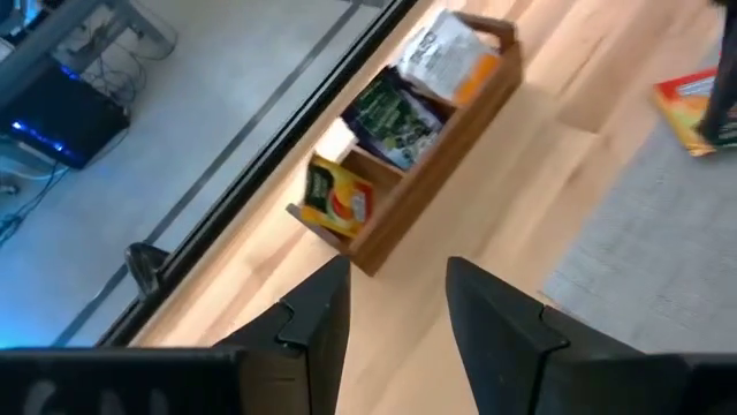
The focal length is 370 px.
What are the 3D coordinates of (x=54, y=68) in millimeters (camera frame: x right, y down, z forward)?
(-1783, -800, 2078)

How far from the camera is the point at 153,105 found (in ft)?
8.296

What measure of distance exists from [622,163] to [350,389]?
27.8 cm

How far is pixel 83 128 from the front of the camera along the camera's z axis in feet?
7.564

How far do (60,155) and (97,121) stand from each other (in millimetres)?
301

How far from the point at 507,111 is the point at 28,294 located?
107.00 inches

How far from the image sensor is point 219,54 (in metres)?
2.548

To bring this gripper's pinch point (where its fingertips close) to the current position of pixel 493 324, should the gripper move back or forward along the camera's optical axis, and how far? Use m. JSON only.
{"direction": "back", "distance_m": 0.034}

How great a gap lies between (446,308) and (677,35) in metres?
0.313

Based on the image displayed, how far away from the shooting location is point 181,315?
15.49 inches

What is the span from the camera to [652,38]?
0.331 metres

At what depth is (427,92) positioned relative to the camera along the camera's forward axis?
32.8 cm

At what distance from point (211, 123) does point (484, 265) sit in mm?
2247

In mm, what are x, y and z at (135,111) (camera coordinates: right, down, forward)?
(-1640, -691, 2568)

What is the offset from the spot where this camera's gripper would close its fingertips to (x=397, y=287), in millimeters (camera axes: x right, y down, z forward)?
(12, 46, 207)

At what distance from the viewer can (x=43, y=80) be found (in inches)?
81.62

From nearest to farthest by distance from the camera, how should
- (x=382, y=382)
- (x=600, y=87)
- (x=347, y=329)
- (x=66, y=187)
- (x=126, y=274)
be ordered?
(x=347, y=329) < (x=382, y=382) < (x=600, y=87) < (x=126, y=274) < (x=66, y=187)

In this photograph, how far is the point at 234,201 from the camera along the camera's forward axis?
0.423m

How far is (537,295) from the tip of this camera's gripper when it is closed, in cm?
20.3

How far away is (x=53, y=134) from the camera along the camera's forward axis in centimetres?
222.4

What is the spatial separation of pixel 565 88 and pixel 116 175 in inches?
103.32

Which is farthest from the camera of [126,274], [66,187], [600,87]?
[66,187]

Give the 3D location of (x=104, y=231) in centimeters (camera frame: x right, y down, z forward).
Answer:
(-150.6, 11.4, 208.2)

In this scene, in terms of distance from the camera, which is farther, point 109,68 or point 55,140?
point 109,68

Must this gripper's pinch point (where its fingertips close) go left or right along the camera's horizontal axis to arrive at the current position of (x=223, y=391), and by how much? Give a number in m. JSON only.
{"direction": "left", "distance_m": 0.024}

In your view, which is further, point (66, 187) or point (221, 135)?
point (66, 187)
